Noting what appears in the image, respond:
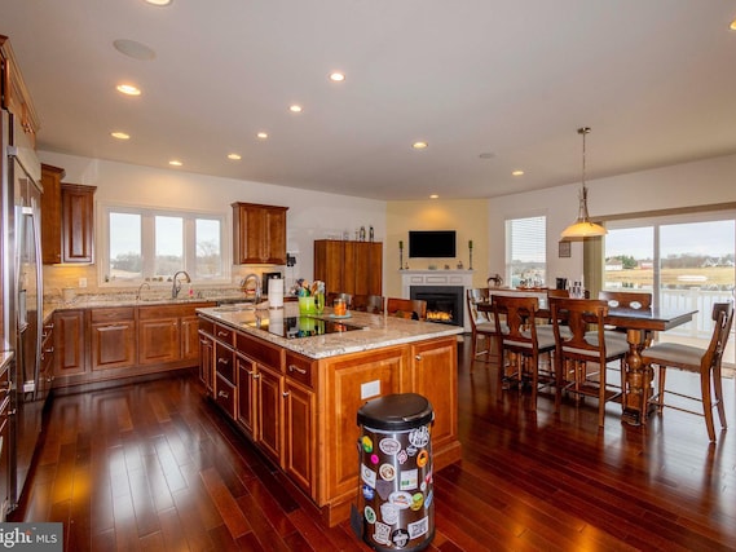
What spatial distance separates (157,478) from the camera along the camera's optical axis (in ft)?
8.14

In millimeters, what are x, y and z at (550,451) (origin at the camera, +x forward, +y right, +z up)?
(2696, 1319, -1269)

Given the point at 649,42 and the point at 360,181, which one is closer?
the point at 649,42

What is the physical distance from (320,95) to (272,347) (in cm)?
205

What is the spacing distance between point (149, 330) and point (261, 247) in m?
1.97

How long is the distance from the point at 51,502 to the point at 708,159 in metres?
7.24

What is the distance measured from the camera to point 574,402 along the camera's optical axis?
3646 mm

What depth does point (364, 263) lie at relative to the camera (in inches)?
281

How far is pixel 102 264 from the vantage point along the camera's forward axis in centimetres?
516

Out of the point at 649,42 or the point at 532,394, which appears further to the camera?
the point at 532,394

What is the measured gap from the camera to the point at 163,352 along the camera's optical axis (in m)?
4.86

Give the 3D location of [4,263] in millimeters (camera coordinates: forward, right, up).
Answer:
(2054, -1853, 66)

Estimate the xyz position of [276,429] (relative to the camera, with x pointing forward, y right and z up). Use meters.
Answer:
(2.41, -0.56, -0.96)

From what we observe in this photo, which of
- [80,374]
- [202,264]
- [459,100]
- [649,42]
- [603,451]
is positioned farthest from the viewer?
[202,264]

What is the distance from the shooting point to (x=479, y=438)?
2.93 meters

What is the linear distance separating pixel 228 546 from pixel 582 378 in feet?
11.6

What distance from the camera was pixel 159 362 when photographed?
15.9 feet

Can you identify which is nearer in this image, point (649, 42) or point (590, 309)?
point (649, 42)

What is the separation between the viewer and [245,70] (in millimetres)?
2772

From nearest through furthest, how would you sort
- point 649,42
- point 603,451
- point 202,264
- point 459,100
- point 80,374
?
point 649,42 → point 603,451 → point 459,100 → point 80,374 → point 202,264

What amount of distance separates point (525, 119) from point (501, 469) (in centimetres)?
300

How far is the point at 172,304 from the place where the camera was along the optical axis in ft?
16.1

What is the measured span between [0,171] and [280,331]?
5.43 ft
